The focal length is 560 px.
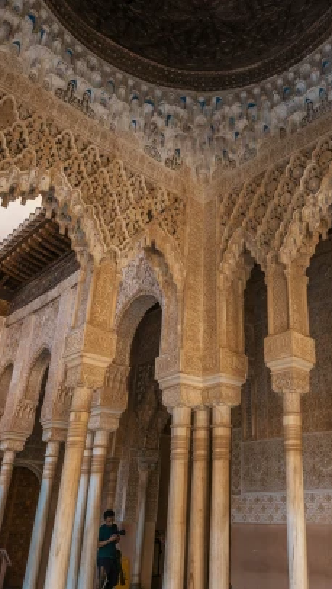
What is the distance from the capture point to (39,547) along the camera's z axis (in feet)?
24.3

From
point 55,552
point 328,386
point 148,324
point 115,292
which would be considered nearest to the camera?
point 55,552

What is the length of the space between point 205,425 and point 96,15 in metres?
3.87

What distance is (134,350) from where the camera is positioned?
1141 centimetres

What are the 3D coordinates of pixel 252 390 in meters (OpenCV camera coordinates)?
(1.34, 1.46, 8.48)

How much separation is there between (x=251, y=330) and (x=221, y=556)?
4.65 meters

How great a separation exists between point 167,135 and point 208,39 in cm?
104

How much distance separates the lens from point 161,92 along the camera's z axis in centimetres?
551

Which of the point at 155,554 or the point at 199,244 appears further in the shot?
the point at 155,554

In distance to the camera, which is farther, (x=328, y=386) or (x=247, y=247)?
(x=328, y=386)

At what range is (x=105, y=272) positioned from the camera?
4.95 meters

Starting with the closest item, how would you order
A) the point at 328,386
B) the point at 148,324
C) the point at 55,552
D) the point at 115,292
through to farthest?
the point at 55,552, the point at 115,292, the point at 328,386, the point at 148,324

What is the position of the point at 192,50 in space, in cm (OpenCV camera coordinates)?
(27, -246, 556)

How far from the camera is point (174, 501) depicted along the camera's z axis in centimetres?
488

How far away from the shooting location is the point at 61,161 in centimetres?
486

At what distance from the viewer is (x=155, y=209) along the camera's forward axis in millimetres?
5421

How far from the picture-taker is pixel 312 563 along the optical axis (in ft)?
22.9

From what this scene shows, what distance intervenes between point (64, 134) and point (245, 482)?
563 centimetres

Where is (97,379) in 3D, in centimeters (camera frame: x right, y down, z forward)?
(-56, 71, 476)

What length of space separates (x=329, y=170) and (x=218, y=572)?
3.45 metres

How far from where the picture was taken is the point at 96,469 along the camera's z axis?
7085 millimetres

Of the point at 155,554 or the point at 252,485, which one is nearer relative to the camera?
the point at 252,485

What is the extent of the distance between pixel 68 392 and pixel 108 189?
348 cm
